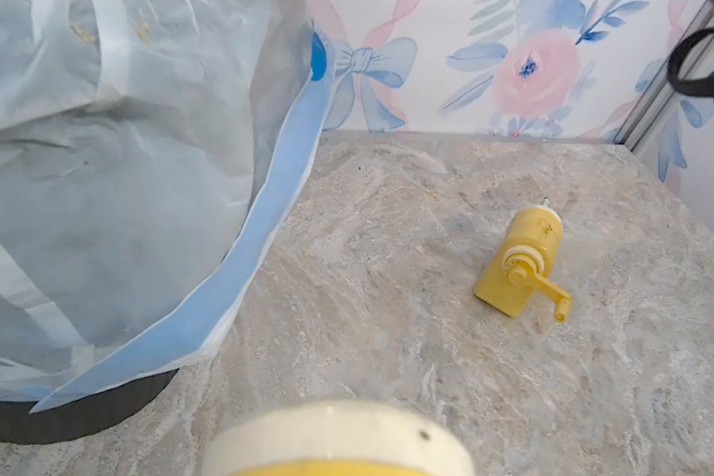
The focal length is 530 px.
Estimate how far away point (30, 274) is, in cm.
19.7
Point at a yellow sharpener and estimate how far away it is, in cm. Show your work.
Pixel: (519, 271)
Endpoints: (513, 317), (562, 227)
Size in pixels = √((562 − 513)² + (317 − 227)²) = 102 px
True size ≈ 9.0 cm
Distance from the camera = focal length × true size / size in pixels = 530 × 9.0 / 102 = 46.8 cm
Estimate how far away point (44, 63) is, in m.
0.136
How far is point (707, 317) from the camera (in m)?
0.589
